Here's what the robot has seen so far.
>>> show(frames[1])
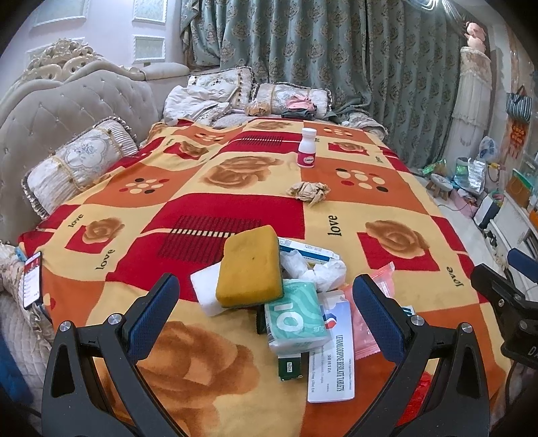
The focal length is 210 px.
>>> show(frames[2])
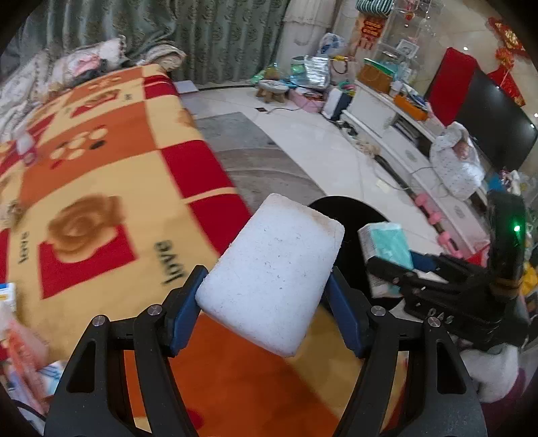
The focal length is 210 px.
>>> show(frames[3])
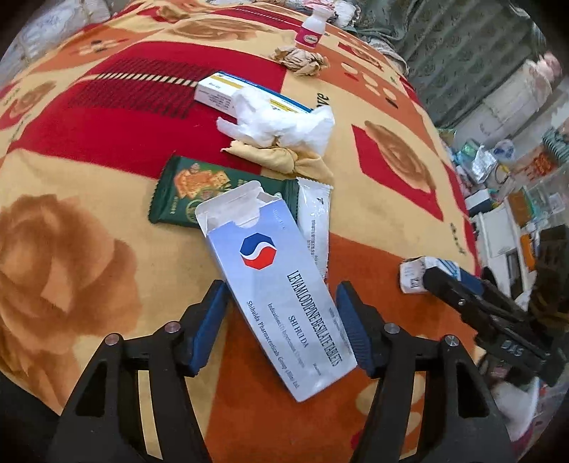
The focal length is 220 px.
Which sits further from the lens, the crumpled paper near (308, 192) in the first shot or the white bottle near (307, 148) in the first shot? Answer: white bottle
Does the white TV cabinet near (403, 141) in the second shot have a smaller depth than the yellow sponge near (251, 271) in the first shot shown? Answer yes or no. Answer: No
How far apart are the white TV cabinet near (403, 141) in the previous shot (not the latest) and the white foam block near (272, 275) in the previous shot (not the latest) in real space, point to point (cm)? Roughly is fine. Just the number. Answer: 158
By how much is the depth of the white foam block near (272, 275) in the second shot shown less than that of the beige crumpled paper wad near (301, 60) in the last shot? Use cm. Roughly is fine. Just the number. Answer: 14
